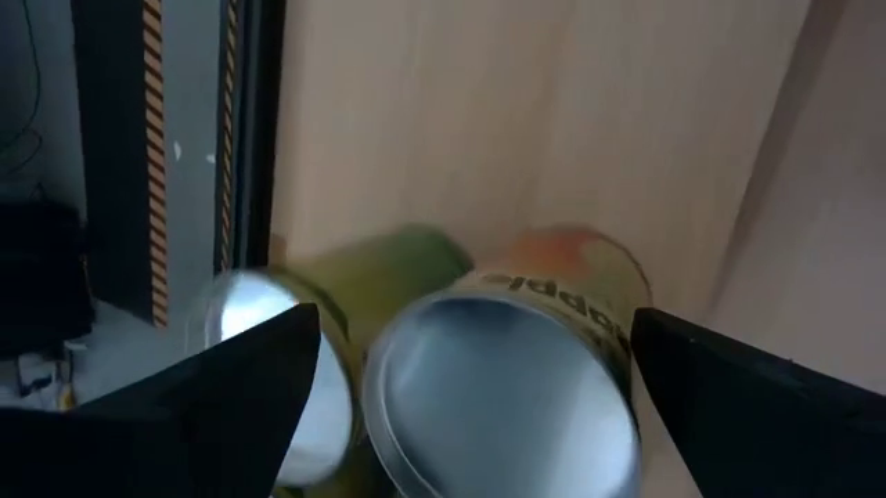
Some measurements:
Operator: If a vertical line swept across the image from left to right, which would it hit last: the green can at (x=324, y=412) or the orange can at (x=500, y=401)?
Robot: The orange can.
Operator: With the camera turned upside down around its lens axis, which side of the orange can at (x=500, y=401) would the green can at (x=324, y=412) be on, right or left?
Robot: Right.
